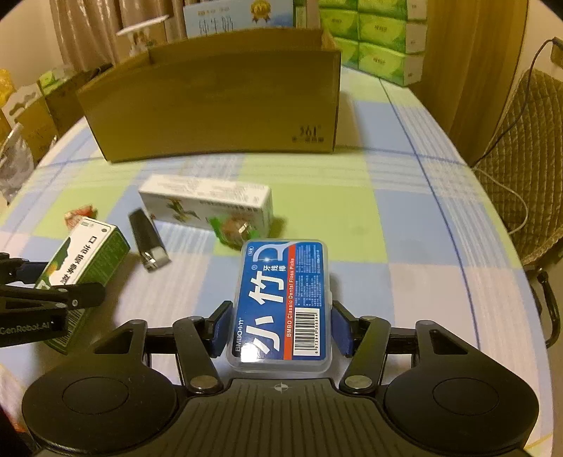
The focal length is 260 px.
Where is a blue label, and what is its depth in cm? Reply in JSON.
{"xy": [280, 311], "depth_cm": 12.2}
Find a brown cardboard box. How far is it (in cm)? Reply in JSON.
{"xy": [263, 89], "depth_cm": 23.9}
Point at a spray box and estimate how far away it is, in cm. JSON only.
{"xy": [92, 251], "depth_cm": 16.8}
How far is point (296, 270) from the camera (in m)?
0.137
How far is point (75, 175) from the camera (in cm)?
32.0
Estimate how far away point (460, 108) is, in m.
0.608
